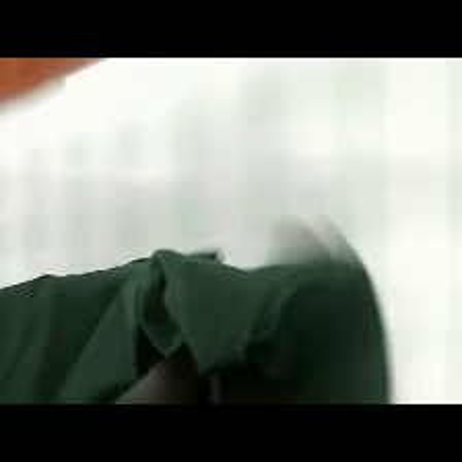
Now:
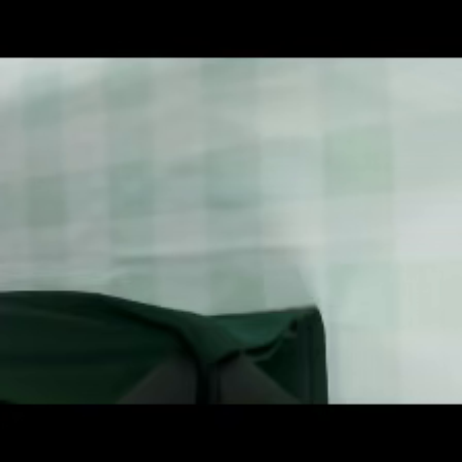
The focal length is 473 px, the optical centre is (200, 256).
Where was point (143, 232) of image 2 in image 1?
[270, 225]
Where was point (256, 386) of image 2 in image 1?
on the gripper
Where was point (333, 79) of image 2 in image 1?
out of view
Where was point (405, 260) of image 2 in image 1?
out of view
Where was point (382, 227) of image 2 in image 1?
out of view
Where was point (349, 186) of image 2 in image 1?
out of view
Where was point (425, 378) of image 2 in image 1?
out of view
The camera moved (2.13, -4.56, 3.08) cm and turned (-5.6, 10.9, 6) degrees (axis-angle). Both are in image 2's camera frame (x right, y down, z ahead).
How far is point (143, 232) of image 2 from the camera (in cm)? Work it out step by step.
Same point in image 1: (270, 225)
Lens distortion: small
With the camera's turn undone = (270, 225) rotated by (5.6, -10.9, -6) degrees = (174, 176)
Parallax in y = 176 - 232 = -56 px
Pixels from centre = 176 - 256 = -80 px
Depth = (focal length · move down - pixels from centre · move ahead) / parallax = (473 · (-4.56) - (-80) · 3.08) / (-56) = (-2156.88 - (-246.4)) / (-56) = -1910.48 / (-56) = 34.1 cm
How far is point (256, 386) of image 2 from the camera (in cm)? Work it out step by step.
Same point in image 1: it moves with the camera, so can't triangulate
Depth by eye ≈ 14.1 cm
